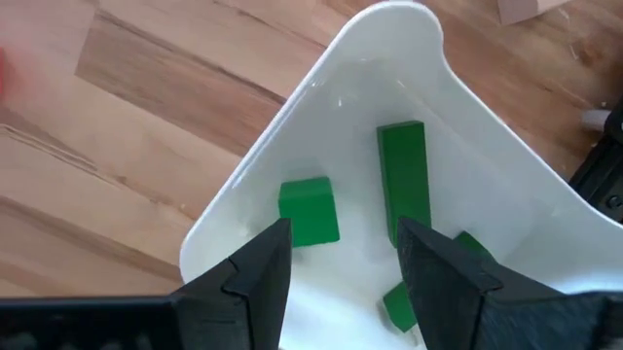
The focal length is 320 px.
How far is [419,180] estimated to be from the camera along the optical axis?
0.191 metres

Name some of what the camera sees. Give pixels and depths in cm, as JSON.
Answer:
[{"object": "white bin", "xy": [321, 126], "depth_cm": 19.4}]

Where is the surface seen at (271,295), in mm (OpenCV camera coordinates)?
(-11, 29, 77)

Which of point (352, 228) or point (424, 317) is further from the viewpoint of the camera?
point (352, 228)

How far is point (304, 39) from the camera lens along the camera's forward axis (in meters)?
0.183

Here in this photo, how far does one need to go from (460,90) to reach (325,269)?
0.146 meters

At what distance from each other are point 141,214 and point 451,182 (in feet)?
0.674

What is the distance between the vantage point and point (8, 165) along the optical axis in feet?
0.627

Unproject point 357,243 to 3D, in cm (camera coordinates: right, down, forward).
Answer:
(2.8, 4.7, 21.7)

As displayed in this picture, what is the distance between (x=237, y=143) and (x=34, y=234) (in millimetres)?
148

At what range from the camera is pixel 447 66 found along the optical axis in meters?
0.132

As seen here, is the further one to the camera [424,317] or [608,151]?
[608,151]

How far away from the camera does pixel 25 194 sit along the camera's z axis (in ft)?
0.646

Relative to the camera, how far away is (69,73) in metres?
0.179

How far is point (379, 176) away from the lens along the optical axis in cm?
20.5

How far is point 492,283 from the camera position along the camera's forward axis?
2.45 inches

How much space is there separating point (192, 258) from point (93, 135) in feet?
0.397
